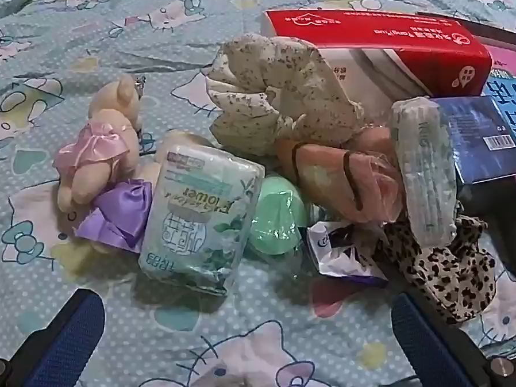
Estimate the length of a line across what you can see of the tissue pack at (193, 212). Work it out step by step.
True span ≈ 5.5 cm
Opposite edges: (151, 201), (251, 228)
Span in the image = sqrt((251 - 151)^2 + (228 - 201)^2) = 104 px
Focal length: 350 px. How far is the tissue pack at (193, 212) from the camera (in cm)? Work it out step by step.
Depth = focal length * true span / span in the image = 350 * 5.5 / 104 = 18.5 cm
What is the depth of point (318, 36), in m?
0.217
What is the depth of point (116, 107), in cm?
23.1
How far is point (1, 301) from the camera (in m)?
0.191
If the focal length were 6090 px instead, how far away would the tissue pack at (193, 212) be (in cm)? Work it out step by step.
Depth = focal length * true span / span in the image = 6090 * 5.5 / 104 = 322.1 cm
